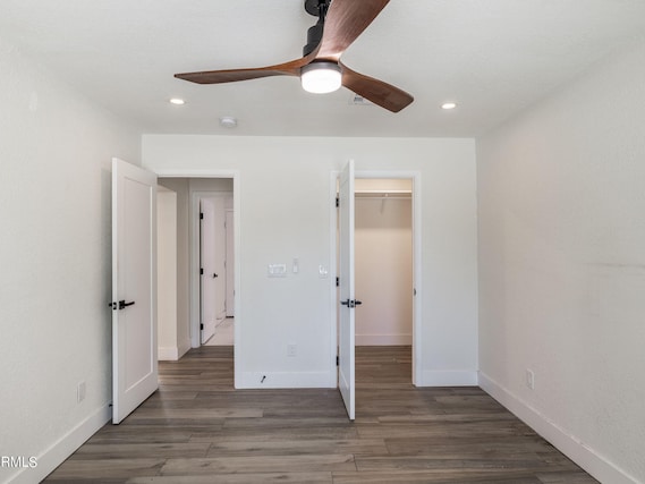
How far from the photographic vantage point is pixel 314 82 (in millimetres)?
1393

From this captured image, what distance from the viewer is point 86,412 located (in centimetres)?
235

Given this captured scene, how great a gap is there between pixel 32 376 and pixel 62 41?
5.85 ft

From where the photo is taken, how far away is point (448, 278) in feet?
11.0

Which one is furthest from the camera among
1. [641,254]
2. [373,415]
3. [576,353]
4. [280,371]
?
[280,371]

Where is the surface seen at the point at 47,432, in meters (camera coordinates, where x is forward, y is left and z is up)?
(1.99, 1.60, -1.11)

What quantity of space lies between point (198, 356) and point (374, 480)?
2.80 meters

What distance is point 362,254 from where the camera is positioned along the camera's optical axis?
4581 mm

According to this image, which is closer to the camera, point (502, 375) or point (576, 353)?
point (576, 353)

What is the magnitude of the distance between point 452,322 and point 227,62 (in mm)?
2886

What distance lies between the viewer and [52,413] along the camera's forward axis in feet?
6.68

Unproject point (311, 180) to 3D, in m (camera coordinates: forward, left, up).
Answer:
(3.27, 0.11, 0.58)

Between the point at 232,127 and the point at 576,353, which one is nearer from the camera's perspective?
the point at 576,353

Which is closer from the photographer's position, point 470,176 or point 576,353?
point 576,353

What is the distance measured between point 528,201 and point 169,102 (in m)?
2.72

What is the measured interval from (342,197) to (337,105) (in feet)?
2.48

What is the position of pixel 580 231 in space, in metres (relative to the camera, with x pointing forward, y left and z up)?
(2.09, -1.55, 0.06)

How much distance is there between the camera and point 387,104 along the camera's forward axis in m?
1.78

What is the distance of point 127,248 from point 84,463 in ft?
4.64

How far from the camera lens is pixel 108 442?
2322mm

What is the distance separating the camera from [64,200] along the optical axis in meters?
2.15

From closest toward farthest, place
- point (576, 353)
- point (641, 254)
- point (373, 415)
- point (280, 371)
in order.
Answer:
point (641, 254) → point (576, 353) → point (373, 415) → point (280, 371)

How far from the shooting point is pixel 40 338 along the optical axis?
6.38ft
